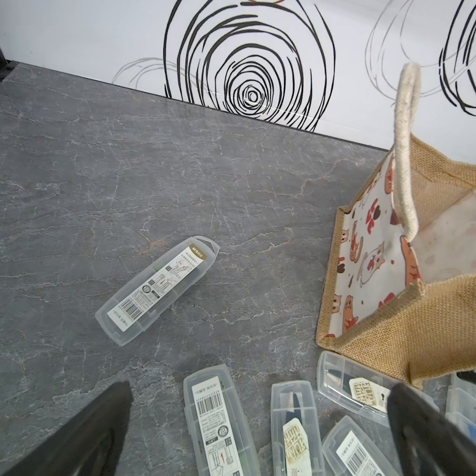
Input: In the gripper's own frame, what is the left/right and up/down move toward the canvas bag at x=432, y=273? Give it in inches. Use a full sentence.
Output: To line the gripper up with the canvas bag at x=432, y=273 in its own frame, it should move 8.9 inches to the right and 4.1 inches down.
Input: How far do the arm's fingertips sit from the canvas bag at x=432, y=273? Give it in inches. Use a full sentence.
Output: The separation between the fingertips and the canvas bag measures 13.3 inches.
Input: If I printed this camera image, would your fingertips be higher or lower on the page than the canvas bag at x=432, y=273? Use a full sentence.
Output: The fingertips are lower in the camera image.
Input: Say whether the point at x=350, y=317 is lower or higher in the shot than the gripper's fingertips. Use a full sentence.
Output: In the shot, the point at x=350, y=317 appears higher than the gripper's fingertips.
